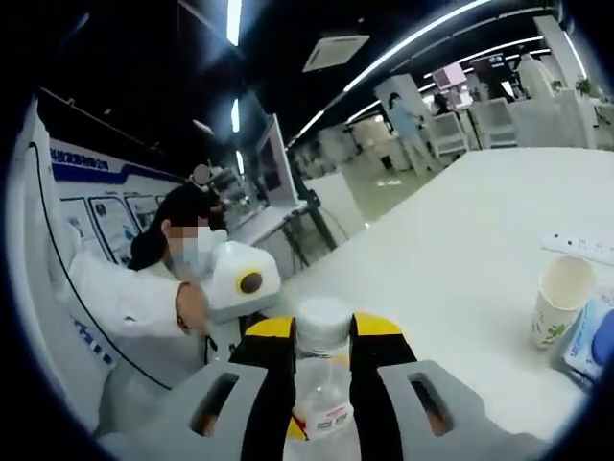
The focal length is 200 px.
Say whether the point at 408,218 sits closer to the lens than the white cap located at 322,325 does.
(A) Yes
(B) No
B
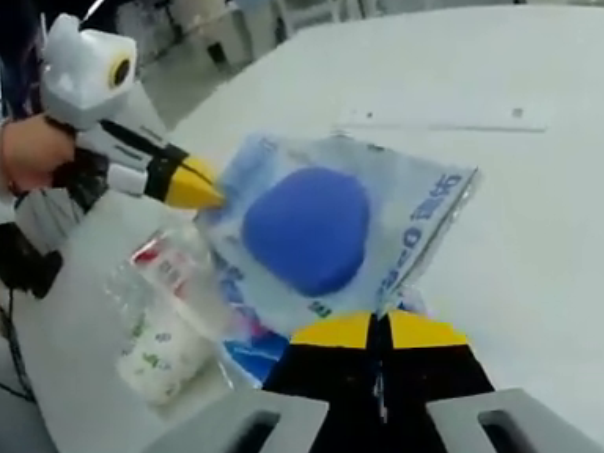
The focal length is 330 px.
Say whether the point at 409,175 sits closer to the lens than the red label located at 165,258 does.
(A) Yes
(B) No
A
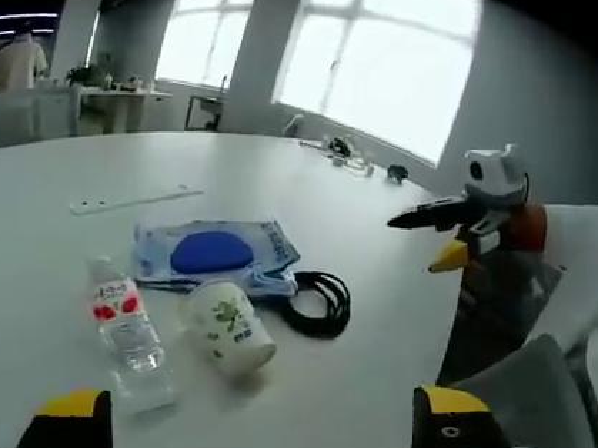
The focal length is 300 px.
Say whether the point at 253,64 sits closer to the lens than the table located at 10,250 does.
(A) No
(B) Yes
A
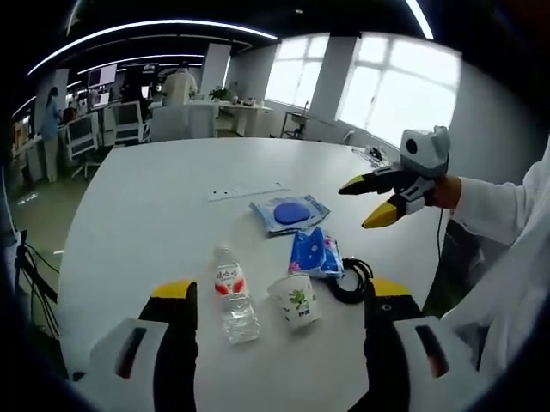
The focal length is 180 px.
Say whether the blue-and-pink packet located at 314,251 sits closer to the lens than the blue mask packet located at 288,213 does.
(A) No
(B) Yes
B
